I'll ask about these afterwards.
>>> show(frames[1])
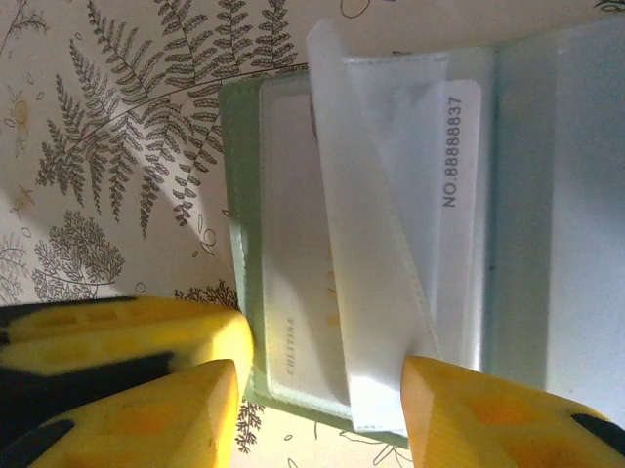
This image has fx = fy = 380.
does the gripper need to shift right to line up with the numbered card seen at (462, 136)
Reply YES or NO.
YES.

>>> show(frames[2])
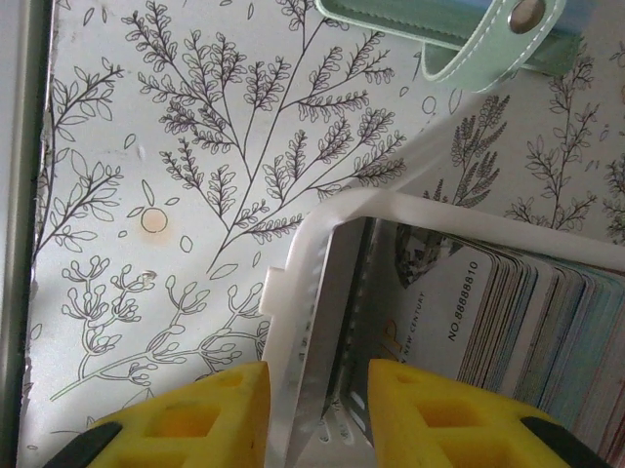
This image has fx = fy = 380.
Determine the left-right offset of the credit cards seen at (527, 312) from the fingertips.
Right 0.060 meters.

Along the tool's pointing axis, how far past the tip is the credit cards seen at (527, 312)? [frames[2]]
0.019 meters.

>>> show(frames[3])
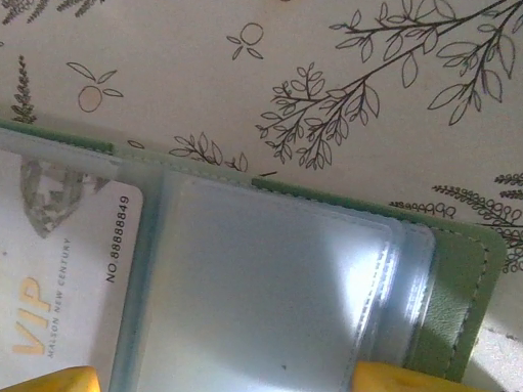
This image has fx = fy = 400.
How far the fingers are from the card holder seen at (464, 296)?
0.058 meters.

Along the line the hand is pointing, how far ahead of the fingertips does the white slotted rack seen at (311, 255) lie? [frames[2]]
0.022 meters.

